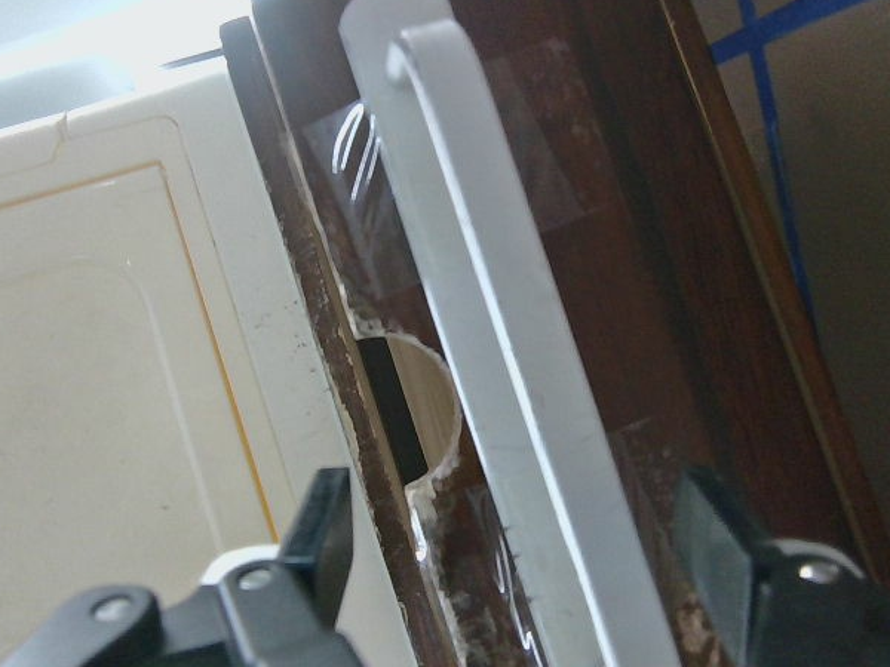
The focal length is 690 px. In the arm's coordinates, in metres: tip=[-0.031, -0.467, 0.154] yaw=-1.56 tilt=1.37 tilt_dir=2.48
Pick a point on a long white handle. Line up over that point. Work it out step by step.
Long white handle: pixel (413, 58)
Spot straight below the gripper: (519, 474)
Offset right in the picture ≈ -0.078 m
Offset up in the picture ≈ 0.055 m
Picture right, in the arm's axes = (cos(yaw), sin(yaw)) = (cos(-1.56), sin(-1.56)) = (0.011, -1.000)
Picture up, in the arm's axes = (-sin(yaw), cos(yaw)) = (1.000, 0.011)
Move = offset right · picture right + offset up · picture up = -0.078 · (0.011, -1.000) + 0.055 · (1.000, 0.011) = (0.054, 0.079) m
Target = tip + move = (-0.031, -0.467) + (0.054, 0.079) = (0.023, -0.388) m
Length of the move = √(0.054² + 0.079²) = 0.096 m
Lined up to begin with (within 0.02 m)? 0.096 ≥ 0.02, so no
